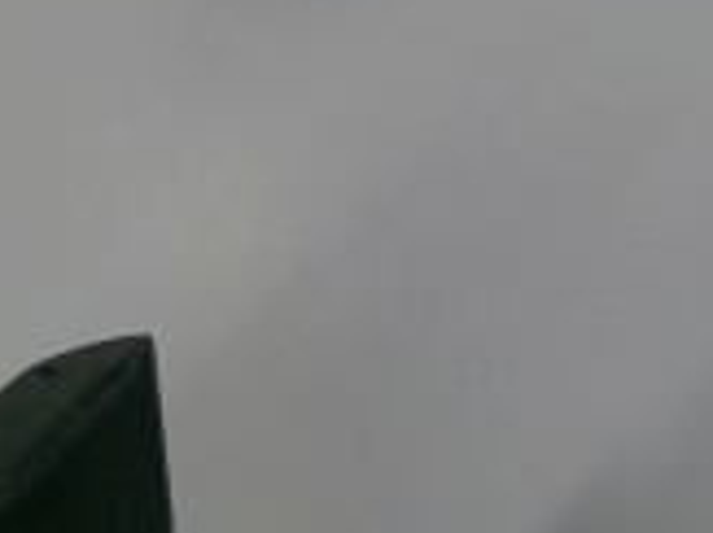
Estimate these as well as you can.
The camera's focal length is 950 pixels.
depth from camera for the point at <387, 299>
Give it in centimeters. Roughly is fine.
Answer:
Roughly 19 centimeters.
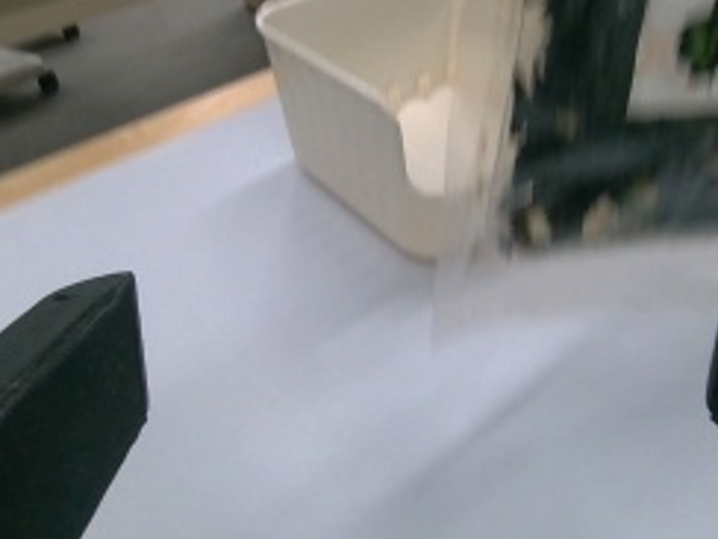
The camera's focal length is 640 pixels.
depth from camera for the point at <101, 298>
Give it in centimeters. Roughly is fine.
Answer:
Roughly 8 centimeters.
